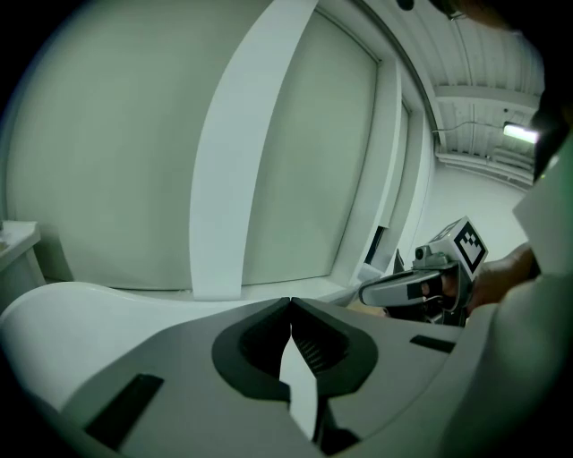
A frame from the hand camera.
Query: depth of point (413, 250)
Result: 2.04 m
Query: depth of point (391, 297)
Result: 0.13 m
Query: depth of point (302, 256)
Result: 0.92 m
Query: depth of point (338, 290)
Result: 1.00 m
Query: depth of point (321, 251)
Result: 1.01 m
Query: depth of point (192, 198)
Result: 0.36 m
